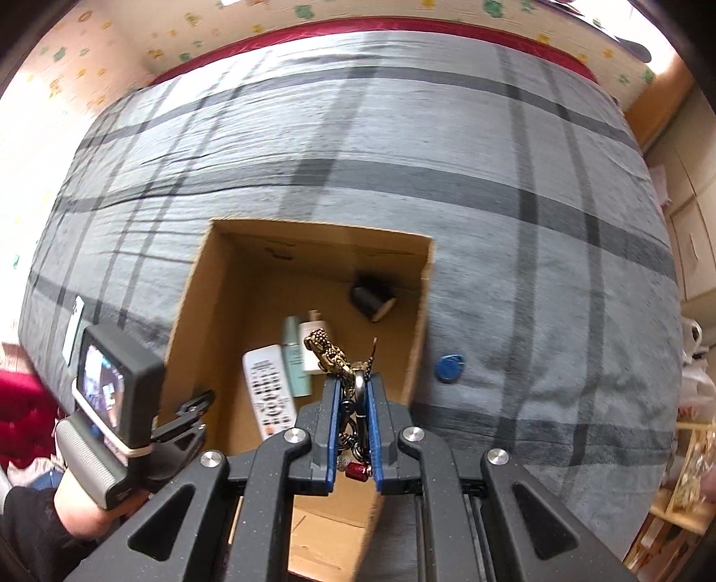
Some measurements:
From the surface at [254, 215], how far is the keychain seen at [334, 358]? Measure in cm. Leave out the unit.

31.9

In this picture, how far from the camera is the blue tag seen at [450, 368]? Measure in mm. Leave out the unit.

273

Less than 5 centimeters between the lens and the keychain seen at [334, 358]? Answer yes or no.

no

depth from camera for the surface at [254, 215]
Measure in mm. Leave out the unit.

362

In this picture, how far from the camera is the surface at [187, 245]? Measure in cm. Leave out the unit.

38.1

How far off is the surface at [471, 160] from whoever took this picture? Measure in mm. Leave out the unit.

326

